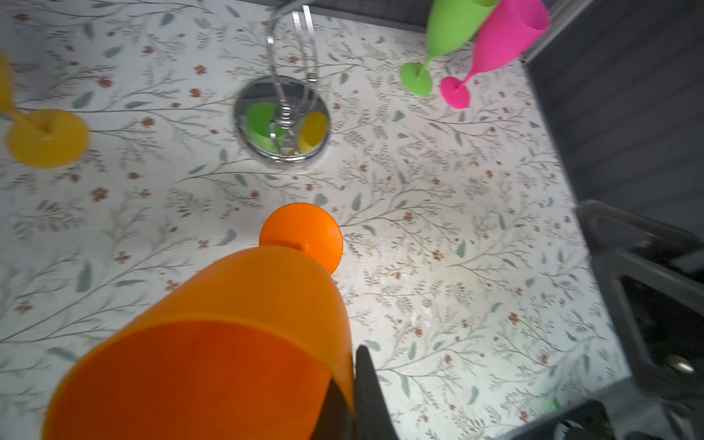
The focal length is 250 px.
Query: What is the distance between the camera and point (559, 106) in cm? No need to be exact.
Result: About 62 cm.
Query: What is the distance between the camera and point (564, 178) in cm? No need to be exact.
Result: About 55 cm.
Query: What is the distance between the camera and point (537, 327) in cm? No need to be exact.
Result: About 42 cm.
Query: What is the distance between the camera and point (101, 238) in cm? No need to be exact.
Result: About 28 cm.
